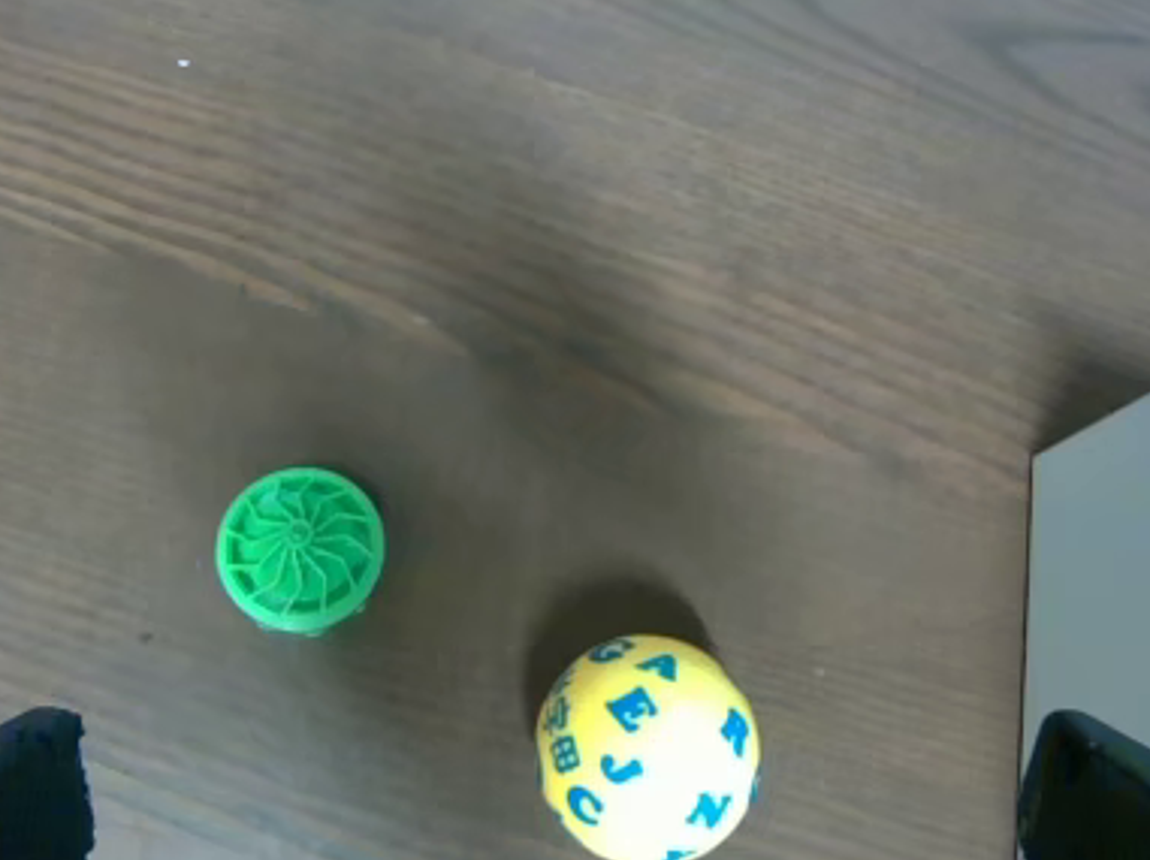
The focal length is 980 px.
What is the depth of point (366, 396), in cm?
35.8
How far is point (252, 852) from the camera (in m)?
0.295
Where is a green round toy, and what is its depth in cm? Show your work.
Position in the image: (303, 535)
Opposite edges: (263, 622), (337, 474)
Apparent span = √((337 - 263)² + (622 - 474)²) = 165 px
True span ≈ 5.2 cm
Depth = focal length × true span / apparent span = 980 × 5.2 / 165 = 30.9 cm
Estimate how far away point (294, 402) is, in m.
0.352
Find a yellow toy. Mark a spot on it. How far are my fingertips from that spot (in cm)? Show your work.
Where the fingertips would meet: pixel (532, 765), depth ≈ 9.5 cm
Yellow toy: pixel (650, 746), depth ≈ 26.5 cm
Ahead = object depth - fingertip depth = 26.5 - 9.5 = 17.0 cm
Right of the fingertips ≈ 3.0 cm
Down from the fingertips ≈ 5.5 cm
Straight-line distance = √(ahead² + right² + down²) = √(17.0² + 3.0² + 5.5²) = 18.1 cm
